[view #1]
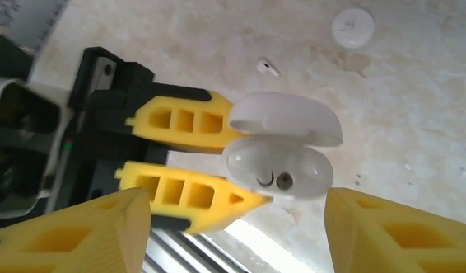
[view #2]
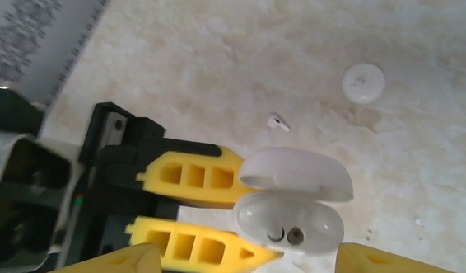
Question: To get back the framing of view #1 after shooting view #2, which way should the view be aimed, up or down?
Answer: Down

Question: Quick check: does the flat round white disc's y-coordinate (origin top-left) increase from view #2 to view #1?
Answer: No

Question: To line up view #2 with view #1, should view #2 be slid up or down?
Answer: Up

